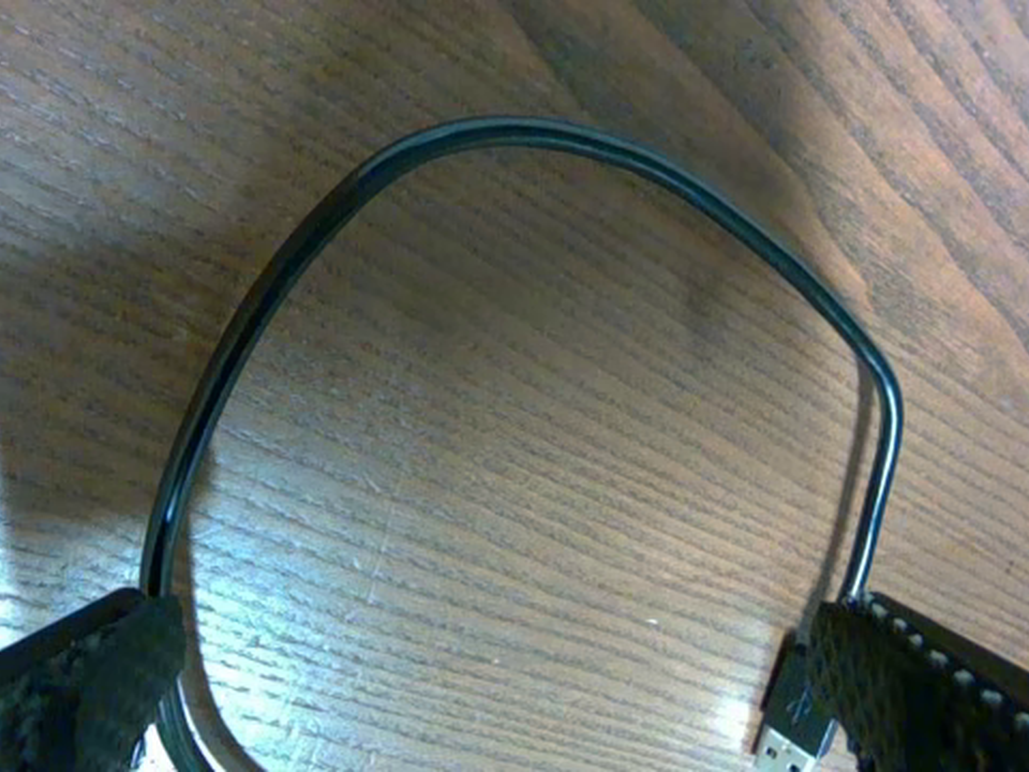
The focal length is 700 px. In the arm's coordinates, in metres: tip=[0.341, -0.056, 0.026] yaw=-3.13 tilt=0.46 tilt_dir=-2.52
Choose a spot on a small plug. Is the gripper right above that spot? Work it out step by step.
Small plug: at (798, 725)
Going straight down, the gripper lands at: (421, 533)
Offset right in the picture ≈ 0.090 m
Offset up in the picture ≈ -0.059 m
Picture right, in the arm's axes = (cos(yaw), sin(yaw)) = (cos(-3.13), sin(-3.13)) = (-1.000, -0.012)
Picture up, in the arm's axes = (-sin(yaw), cos(yaw)) = (0.012, -1.000)
Move = offset right × picture right + offset up × picture up = 0.090 × (-1.000, -0.012) + (-0.059) × (0.012, -1.000) = (-0.091, 0.058) m
New position = tip + move = (0.341, -0.056) + (-0.091, 0.058) = (0.250, 0.002) m
Length of the move = √((-0.091)² + 0.058²) = 0.108 m
Lined up (within 0.02 m)? 0.108 ≥ 0.02, so no
